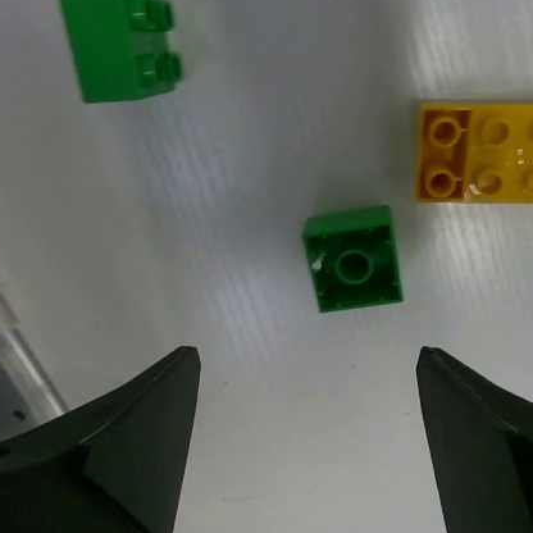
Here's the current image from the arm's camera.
Hit the green brick at (352, 259) from its left side, as seen in the image: would it move toward the picture's middle?
no

Would sliding the green brick at (352, 259) a little leftward in the image bring it nearer to the yellow brick at (522, 151)?
no

For a loop over y counting up from 0 in top-left-origin pixel coordinates, which is reached first, the yellow brick at (522, 151) or the green brick at (352, 259)?
the yellow brick

